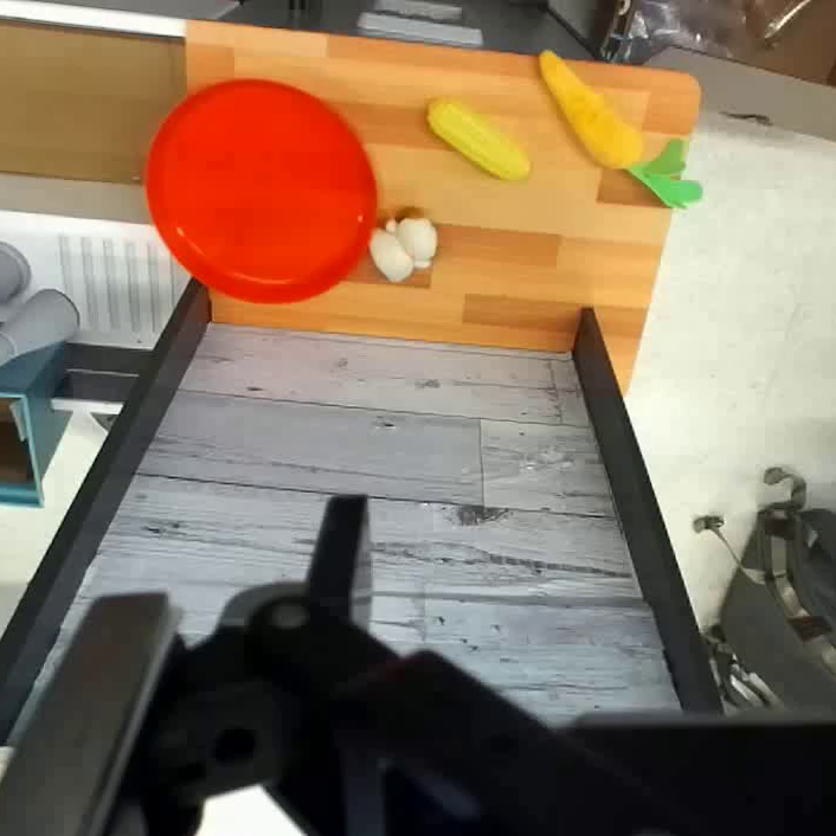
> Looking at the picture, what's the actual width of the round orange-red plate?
about 18.0 cm
